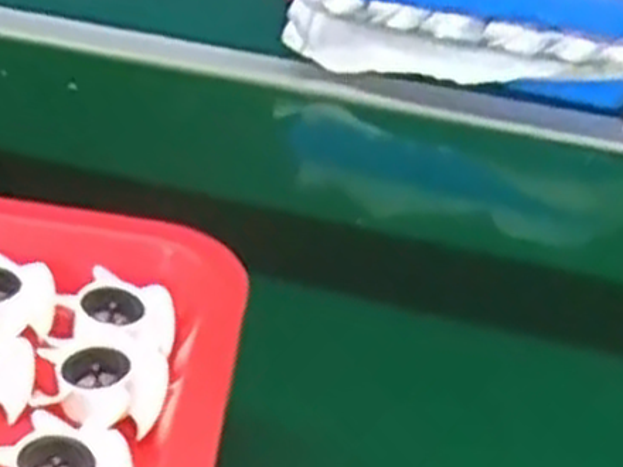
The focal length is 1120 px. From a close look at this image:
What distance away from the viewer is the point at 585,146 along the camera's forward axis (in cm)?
78.2

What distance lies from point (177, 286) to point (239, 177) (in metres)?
0.492

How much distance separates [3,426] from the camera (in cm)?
34.8

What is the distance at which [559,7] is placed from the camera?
32.52 inches

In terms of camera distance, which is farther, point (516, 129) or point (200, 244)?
point (516, 129)

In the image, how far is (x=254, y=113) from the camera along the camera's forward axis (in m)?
0.835

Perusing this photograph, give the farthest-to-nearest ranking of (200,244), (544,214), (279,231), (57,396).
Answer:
(544,214) → (279,231) → (200,244) → (57,396)

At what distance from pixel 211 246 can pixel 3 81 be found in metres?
0.426

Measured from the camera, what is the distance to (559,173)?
2.712 feet

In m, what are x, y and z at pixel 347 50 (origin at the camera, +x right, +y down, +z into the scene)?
(0.025, -0.129, 0.804)

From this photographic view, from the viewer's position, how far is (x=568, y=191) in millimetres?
843

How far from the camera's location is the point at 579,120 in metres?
0.788

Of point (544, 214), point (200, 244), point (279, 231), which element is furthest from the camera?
point (544, 214)

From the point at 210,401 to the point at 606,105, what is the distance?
52.2 centimetres

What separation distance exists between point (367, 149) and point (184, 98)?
147mm

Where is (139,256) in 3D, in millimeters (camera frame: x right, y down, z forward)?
(-62, 8, 399)

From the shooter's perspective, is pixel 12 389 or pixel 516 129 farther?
pixel 516 129

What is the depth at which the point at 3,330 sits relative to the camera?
37.1 centimetres

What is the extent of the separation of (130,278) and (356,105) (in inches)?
16.61

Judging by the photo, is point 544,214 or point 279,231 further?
point 544,214

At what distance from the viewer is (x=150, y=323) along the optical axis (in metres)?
0.385

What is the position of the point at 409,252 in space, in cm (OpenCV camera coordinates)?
(5.8, 1.2, 67.6)

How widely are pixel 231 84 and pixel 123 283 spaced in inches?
16.76
